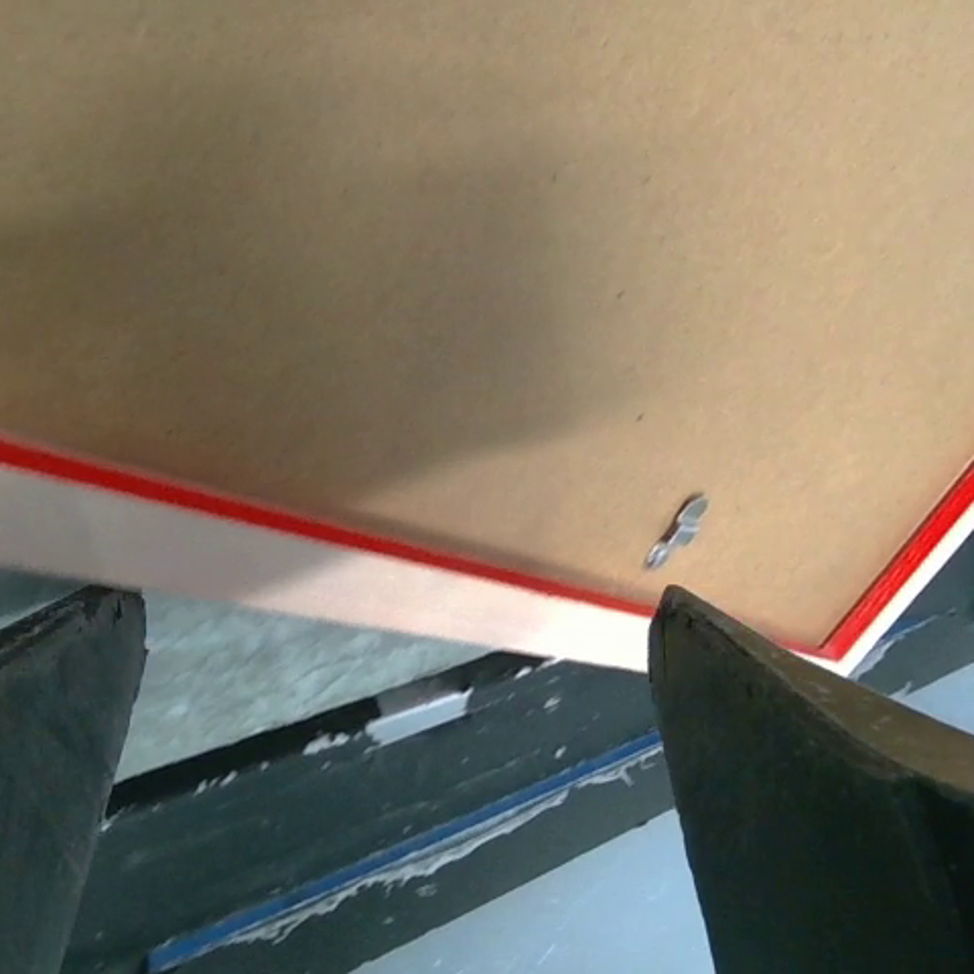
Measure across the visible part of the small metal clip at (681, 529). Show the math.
Actual span: about 2.2 cm
Opposite edges: (654, 568), (704, 500)
Span in pixels = sqrt((704 - 654)^2 + (568 - 500)^2) = 84 px
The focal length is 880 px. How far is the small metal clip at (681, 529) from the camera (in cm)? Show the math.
Distance = focal length * actual span / span in pixels = 880 * 2.2 / 84 = 23.0 cm
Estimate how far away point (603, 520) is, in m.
0.204
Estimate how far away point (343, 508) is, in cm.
16.3
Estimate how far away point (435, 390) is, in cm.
15.8
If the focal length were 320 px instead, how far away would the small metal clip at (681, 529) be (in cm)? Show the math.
Distance = focal length * actual span / span in pixels = 320 * 2.2 / 84 = 8.4 cm
